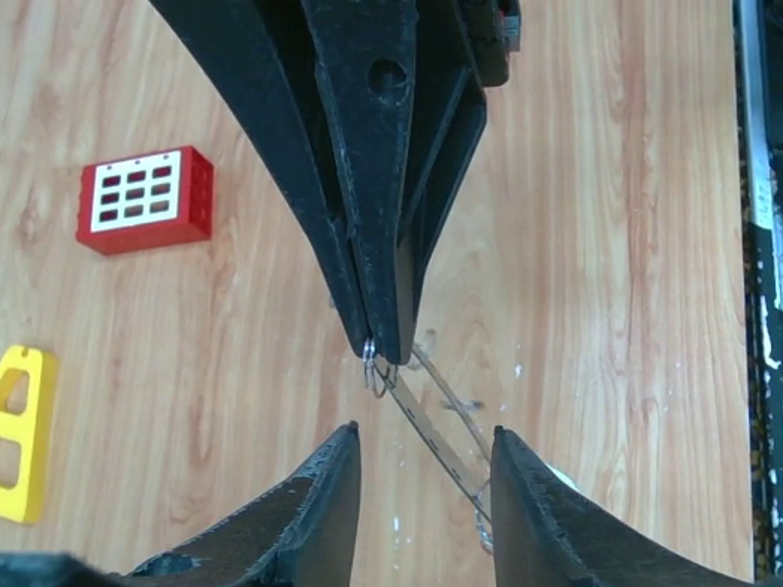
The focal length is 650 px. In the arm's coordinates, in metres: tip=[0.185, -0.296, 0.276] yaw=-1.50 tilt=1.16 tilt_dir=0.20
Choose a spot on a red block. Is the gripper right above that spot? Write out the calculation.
Red block: at (144, 209)
Where the gripper would land: (540, 498)
Error right in the image: about -0.279 m
Error up in the image: about 0.205 m
Image right, in the arm's axes = (cos(yaw), sin(yaw)) = (cos(-1.50), sin(-1.50)) = (0.071, -0.997)
Image up, in the arm's axes = (-sin(yaw), cos(yaw)) = (0.997, 0.071)
Move = error right * image right + error up * image up = -0.279 * (0.071, -0.997) + 0.205 * (0.997, 0.071) = (0.185, 0.293) m
Goal = tip + move = (0.185, -0.296) + (0.185, 0.293) = (0.370, -0.003) m
Distance to move = sqrt(0.185^2 + 0.293^2) = 0.347 m
Lined up (within 0.02 m)? 0.347 >= 0.02, so no
